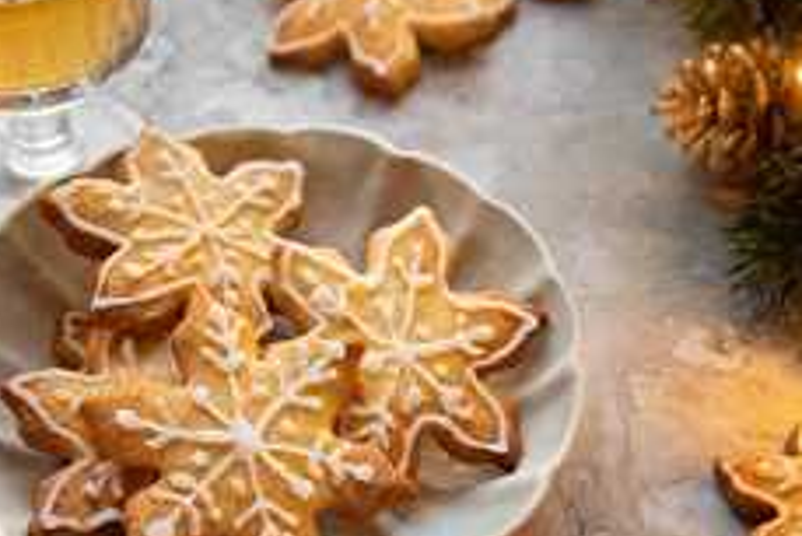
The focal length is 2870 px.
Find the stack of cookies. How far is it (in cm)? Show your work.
Location: (250, 373)
Edges: (5, 394), (537, 331)
Apparent span = √((537 − 5)² + (394 − 331)²) = 536 px
Actual span ≈ 11.9 cm
Distance from the camera = focal length × actual span ÷ apparent span = 2870 × 11.9 ÷ 536 = 63.7 cm
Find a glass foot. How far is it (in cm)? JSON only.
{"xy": [15, 159], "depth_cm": 73.9}
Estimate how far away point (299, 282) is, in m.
0.66
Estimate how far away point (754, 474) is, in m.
0.65
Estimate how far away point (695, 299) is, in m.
0.70
